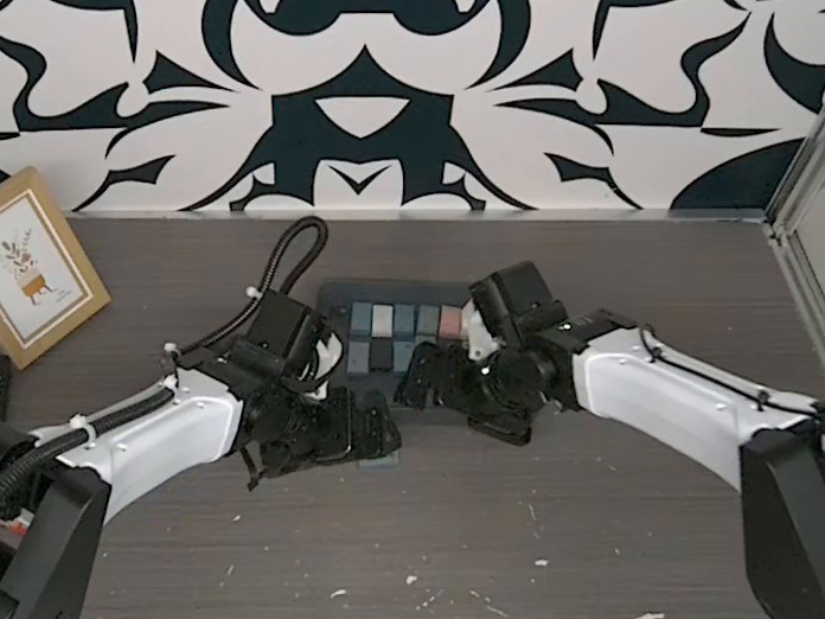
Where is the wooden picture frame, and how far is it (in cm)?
(23, 267), 105.2 cm
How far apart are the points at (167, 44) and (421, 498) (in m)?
0.606
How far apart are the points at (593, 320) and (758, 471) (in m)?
0.230
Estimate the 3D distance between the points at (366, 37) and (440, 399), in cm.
46.6
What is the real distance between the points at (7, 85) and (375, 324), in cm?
53.8
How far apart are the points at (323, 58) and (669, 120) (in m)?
0.466
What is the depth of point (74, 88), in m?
1.108
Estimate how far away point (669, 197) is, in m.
1.258
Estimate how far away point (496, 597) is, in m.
0.906
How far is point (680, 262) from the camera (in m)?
1.220
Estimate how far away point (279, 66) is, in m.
1.087
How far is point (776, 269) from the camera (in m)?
1.209
